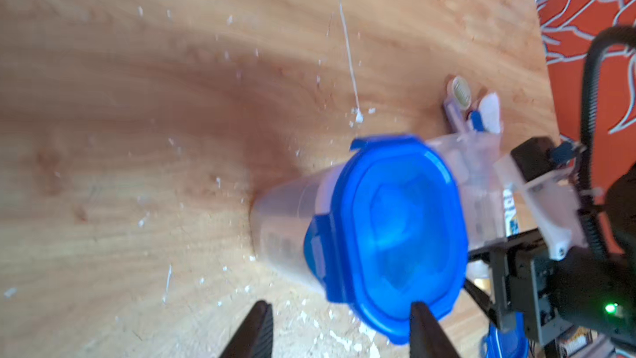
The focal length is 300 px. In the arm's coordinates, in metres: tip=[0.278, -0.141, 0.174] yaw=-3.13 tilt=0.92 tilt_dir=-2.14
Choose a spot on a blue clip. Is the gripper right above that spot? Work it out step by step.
Blue clip: at (315, 247)
Where the gripper would land: (222, 269)
Error right in the image ≈ 0.008 m
Error up in the image ≈ 0.018 m
Image right, in the arm's axes = (cos(yaw), sin(yaw)) = (cos(-3.13), sin(-3.13)) = (-1.000, -0.012)
Image up, in the arm's axes = (-sin(yaw), cos(yaw)) = (0.012, -1.000)
Move = error right × image right + error up × image up = 0.008 × (-1.000, -0.012) + 0.018 × (0.012, -1.000) = (-0.008, -0.018) m
Target = tip + move = (0.278, -0.141) + (-0.008, -0.018) = (0.270, -0.159) m
Length of the move = √((-0.008)² + (-0.018)²) = 0.01970 m
Lined up (within 0.02 m)? 0.01970 < 0.02, so yes
